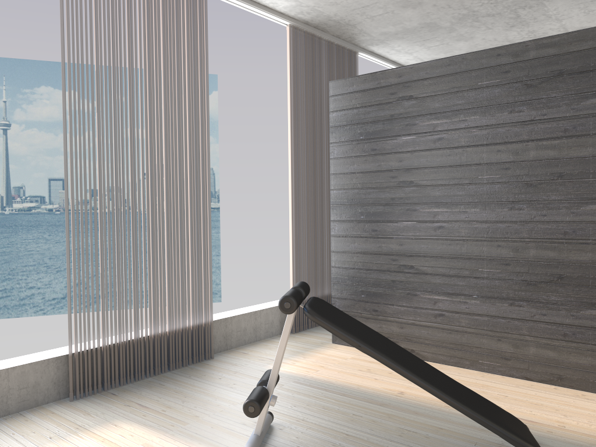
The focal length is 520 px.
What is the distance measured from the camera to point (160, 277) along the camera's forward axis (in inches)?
138

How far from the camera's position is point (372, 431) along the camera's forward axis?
2568 millimetres

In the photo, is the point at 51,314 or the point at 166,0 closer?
the point at 166,0

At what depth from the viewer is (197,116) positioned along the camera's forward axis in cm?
376

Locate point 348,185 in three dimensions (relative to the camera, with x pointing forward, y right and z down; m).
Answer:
(4.11, 0.40, -0.30)

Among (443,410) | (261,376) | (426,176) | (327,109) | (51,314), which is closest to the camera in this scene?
(443,410)

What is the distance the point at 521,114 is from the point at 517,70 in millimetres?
279

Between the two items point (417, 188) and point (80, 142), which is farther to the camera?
point (417, 188)

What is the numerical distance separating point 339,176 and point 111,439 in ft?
8.23

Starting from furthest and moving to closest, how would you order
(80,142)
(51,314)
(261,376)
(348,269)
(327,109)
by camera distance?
(51,314)
(327,109)
(348,269)
(261,376)
(80,142)

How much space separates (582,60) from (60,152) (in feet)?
103

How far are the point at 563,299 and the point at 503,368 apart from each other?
23.8 inches

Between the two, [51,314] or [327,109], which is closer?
[327,109]

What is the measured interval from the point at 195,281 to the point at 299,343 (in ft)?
3.58

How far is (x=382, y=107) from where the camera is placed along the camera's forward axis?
3892 millimetres

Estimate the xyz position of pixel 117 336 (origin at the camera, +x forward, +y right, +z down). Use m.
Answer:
(3.50, -1.22, 0.77)

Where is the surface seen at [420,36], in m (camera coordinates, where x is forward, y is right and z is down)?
(5.00, 1.19, -1.81)

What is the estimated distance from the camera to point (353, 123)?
4058 mm

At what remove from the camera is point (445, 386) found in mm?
2219

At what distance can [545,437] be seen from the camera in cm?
248

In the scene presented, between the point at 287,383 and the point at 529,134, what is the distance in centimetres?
219

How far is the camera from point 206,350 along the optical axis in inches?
150

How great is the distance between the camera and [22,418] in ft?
9.16
